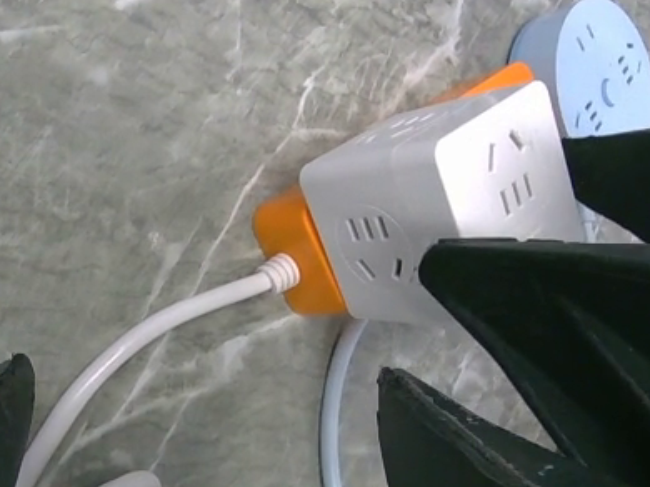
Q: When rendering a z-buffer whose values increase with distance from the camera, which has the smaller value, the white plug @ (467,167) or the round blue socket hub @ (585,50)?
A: the white plug
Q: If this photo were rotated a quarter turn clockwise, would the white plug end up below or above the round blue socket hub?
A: above
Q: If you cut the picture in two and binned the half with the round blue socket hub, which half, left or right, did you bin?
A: right
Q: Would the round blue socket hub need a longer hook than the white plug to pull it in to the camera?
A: yes
